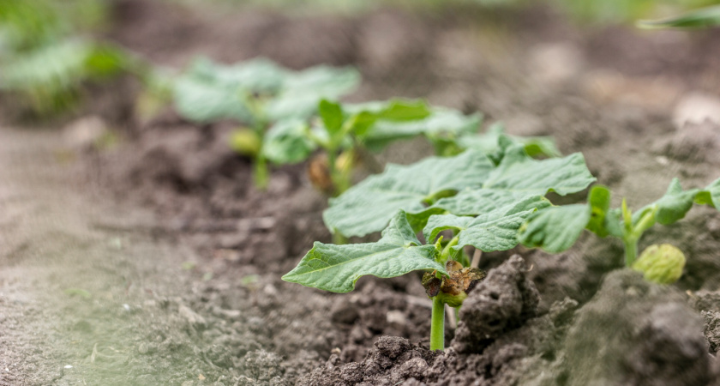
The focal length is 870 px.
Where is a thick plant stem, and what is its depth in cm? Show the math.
Position in the image: (437, 325)
Edge pixels: (437, 297), (437, 349)
Span in the image = 349 - 297 = 52 px
Real span ≈ 2.0 cm
Distance from the camera = focal length × real span / span in the image = 870 × 2.0 / 52 = 33.5 cm
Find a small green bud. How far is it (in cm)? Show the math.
Position in the image: (661, 263)
Edge pixels: (633, 264), (684, 263)
Span in the image = √((684 - 633)² + (264 - 263)²) = 51 px
Real span ≈ 1.9 cm
Distance from the camera = focal length × real span / span in the image = 870 × 1.9 / 51 = 32.4 cm
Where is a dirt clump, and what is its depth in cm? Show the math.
Position in the image: (496, 306)
Edge pixels: (458, 351), (526, 268)
Span in the image = √((526 - 458)² + (351 - 268)²) = 107 px
Real span ≈ 3.8 cm
Distance from the camera = focal length × real span / span in the image = 870 × 3.8 / 107 = 30.9 cm
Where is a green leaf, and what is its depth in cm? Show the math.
Position in the image: (520, 183)
Edge pixels: (426, 209), (585, 166)
Span in the image = √((585 - 426)² + (209 - 166)²) = 165 px
Real span ≈ 6.6 cm
Distance from the camera = focal length × real span / span in the image = 870 × 6.6 / 165 = 34.8 cm
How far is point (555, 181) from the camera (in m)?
0.343
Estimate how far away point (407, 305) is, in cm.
40.1
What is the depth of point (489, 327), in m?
0.309
